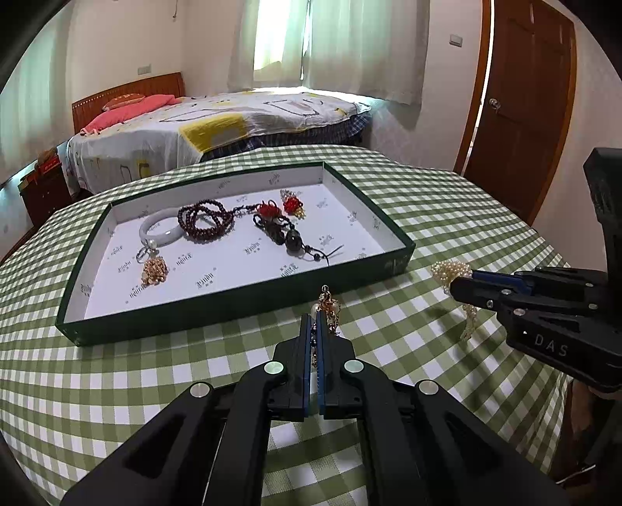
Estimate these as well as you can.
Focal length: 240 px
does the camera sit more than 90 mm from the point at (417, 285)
Yes
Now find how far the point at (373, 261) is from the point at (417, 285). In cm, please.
The distance is about 6.4 cm.
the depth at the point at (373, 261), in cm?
Approximately 18.8 cm.
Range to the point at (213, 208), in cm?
I'd estimate 28.8 cm.
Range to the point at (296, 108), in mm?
About 944 mm.
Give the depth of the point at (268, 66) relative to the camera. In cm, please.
That's 141.4 cm.
